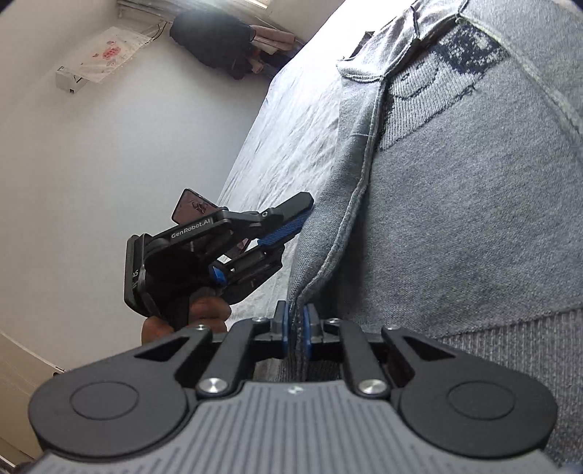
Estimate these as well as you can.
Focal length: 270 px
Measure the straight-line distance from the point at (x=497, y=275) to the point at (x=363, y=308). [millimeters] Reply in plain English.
In the real scene, the point at (x=497, y=275) and the point at (x=363, y=308) are separated by 93 mm, point to point.
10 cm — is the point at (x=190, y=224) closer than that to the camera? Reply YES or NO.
NO
